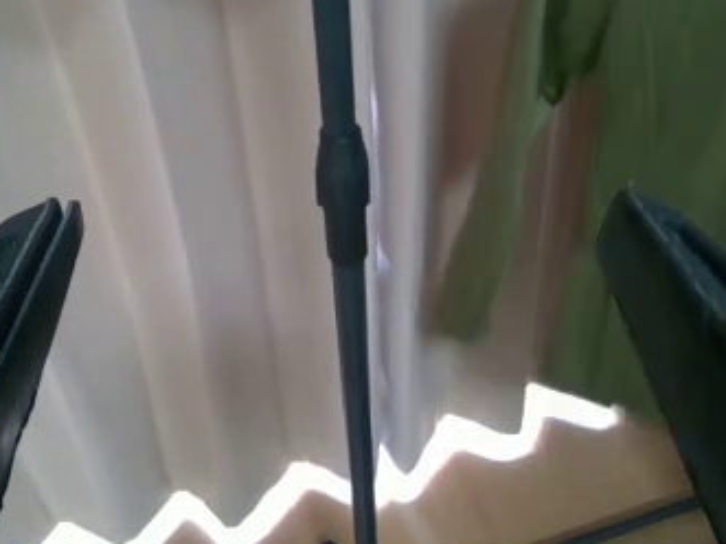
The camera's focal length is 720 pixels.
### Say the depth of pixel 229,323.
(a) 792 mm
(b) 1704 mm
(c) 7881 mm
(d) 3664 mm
(a)

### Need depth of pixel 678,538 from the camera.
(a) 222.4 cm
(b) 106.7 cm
(b)

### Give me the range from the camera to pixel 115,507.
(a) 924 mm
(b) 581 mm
(a)

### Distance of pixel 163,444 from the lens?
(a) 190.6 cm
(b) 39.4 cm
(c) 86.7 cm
(c)

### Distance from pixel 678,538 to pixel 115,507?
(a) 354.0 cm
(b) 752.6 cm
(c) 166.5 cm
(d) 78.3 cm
(d)

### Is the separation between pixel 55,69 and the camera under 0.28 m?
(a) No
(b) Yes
(a)

